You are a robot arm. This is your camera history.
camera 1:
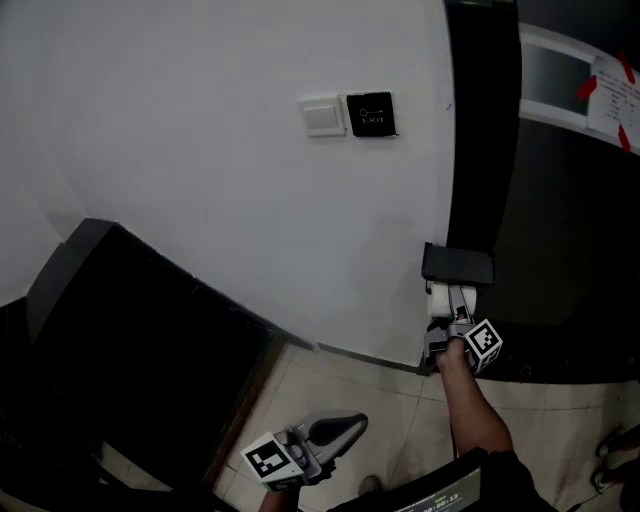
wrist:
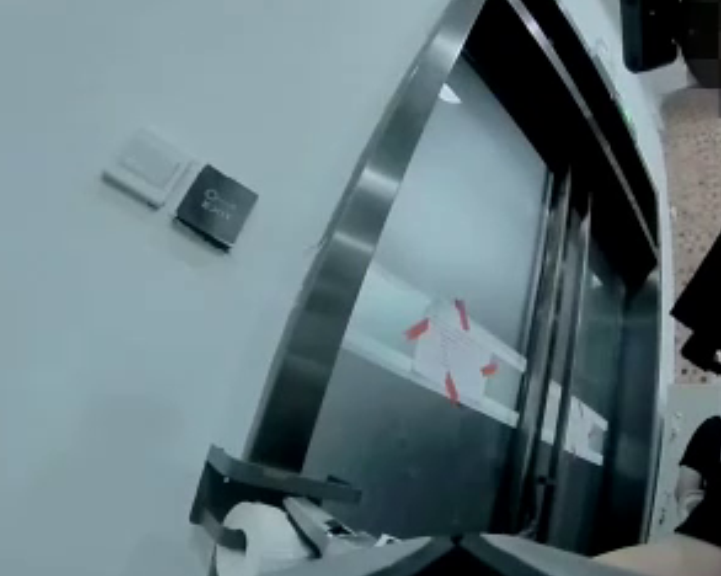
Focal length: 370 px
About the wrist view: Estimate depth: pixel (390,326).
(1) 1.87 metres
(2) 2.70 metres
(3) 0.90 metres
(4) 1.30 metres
(3)
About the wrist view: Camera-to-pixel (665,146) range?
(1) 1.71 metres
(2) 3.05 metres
(2)
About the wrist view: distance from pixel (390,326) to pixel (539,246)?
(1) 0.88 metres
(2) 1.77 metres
(1)
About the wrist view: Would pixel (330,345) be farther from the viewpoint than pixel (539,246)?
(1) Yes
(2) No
(2)
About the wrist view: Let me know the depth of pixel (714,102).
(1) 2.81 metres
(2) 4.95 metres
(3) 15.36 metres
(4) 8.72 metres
(1)
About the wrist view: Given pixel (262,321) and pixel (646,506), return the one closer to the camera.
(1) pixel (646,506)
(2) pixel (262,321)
(2)
